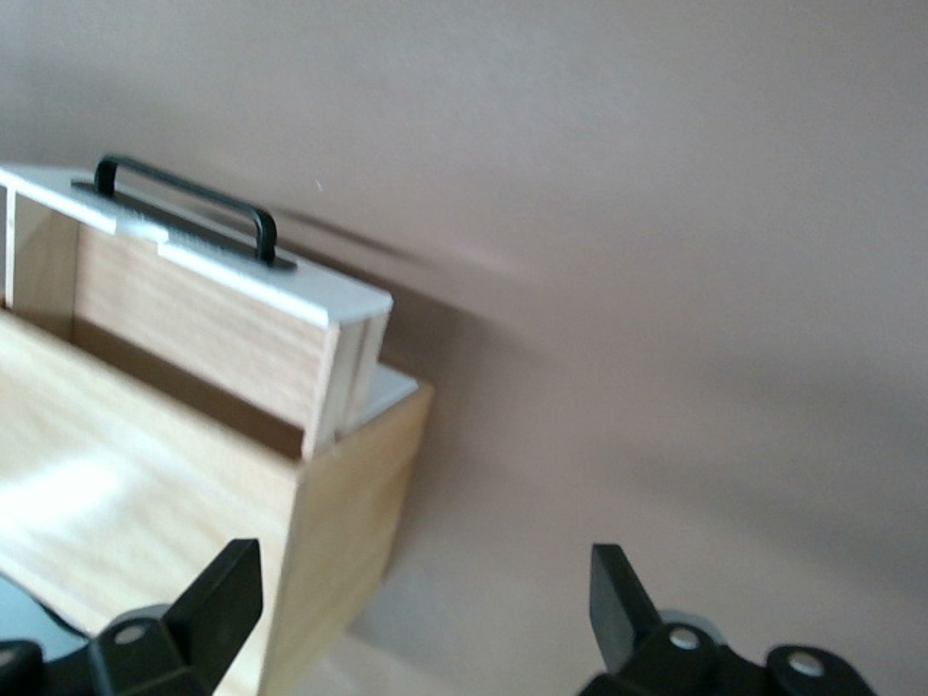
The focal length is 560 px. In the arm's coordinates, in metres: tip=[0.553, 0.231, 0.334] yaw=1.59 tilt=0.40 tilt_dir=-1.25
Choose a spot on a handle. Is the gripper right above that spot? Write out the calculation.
Handle: at (105, 177)
Spot straight below the gripper: (603, 333)
Offset right in the picture ≈ -0.355 m
Offset up in the picture ≈ 0.129 m
Picture right, in the arm's axes = (cos(yaw), sin(yaw)) = (cos(1.59), sin(1.59)) = (-0.019, 1.000)
Picture up, in the arm's axes = (-sin(yaw), cos(yaw)) = (-1.000, -0.019)
Move = offset right × picture right + offset up × picture up = -0.355 × (-0.019, 1.000) + 0.129 × (-1.000, -0.019) = (-0.122, -0.357) m
New position = tip + move = (0.553, 0.231) + (-0.122, -0.357) = (0.431, -0.126) m
Distance to move = √((-0.122)² + (-0.357)²) = 0.377 m
Lined up (within 0.02 m)? 0.377 ≥ 0.02, so no
